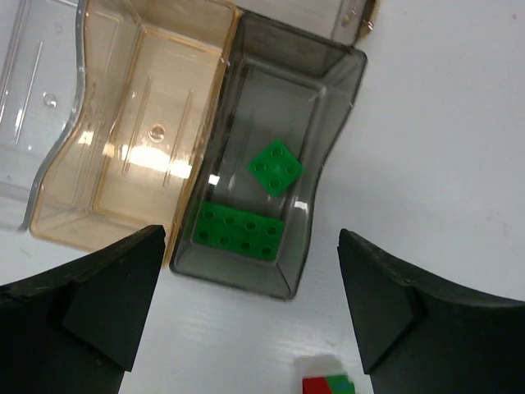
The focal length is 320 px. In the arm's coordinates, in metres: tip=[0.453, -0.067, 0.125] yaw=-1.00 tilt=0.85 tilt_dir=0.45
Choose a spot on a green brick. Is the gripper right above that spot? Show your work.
Green brick: pixel (276, 168)
Going straight down, the gripper lands at: (237, 216)
Gap right in the picture ≈ 0.027 m
Gap up in the picture ≈ 0.036 m
Picture right, in the arm's axes = (cos(yaw), sin(yaw)) = (cos(-1.00), sin(-1.00)) = (0.540, -0.841)
Picture up, in the arm's axes = (-sin(yaw), cos(yaw)) = (0.841, 0.540)
Move = gap right · picture right + gap up · picture up = 0.027 · (0.540, -0.841) + 0.036 · (0.841, 0.540) = (0.045, -0.003) m
Goal = tip + move = (0.453, -0.067) + (0.045, -0.003) = (0.498, -0.070) m
Distance to move = √(0.045² + (-0.003)²) = 0.045 m
Lined up (within 0.02 m)? 0.045 ≥ 0.02, so no
